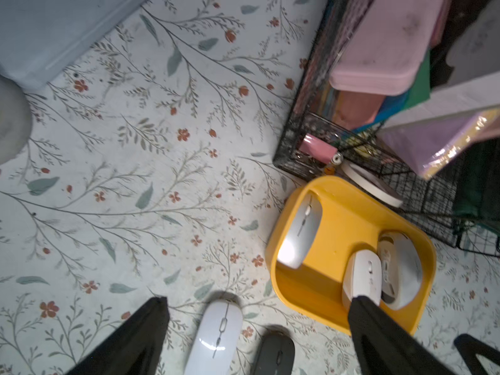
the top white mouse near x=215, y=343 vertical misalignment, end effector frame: Down 202 millimeters
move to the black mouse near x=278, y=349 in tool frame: Right 32 millimeters, then down 235 millimeters, then forward 105 millimeters
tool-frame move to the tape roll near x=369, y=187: Right 144 millimeters, then down 32 millimeters, then forward 175 millimeters
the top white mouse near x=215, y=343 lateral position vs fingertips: Left 51 millimeters
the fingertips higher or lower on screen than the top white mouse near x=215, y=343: Higher
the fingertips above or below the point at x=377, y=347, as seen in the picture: Above
